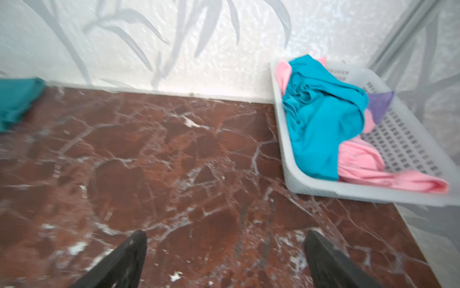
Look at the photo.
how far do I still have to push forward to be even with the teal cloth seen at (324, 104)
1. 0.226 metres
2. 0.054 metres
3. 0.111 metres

1

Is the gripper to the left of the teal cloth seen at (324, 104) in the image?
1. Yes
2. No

1

